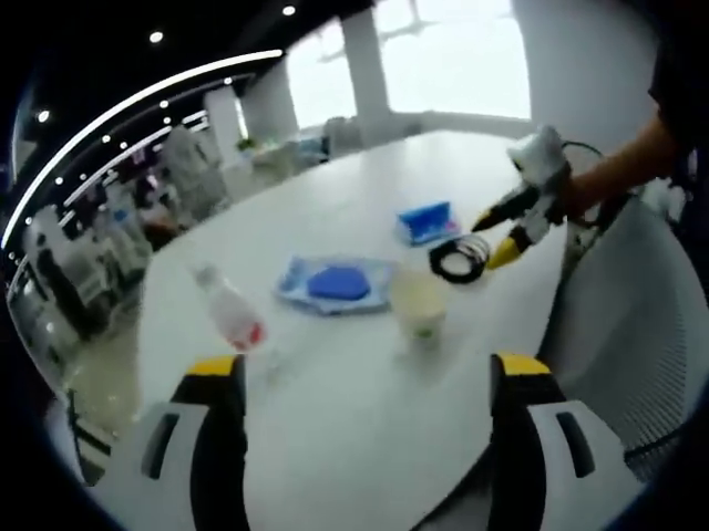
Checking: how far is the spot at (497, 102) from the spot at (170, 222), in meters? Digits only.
3.44
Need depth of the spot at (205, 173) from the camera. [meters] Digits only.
1.99
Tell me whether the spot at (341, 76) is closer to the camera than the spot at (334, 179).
no
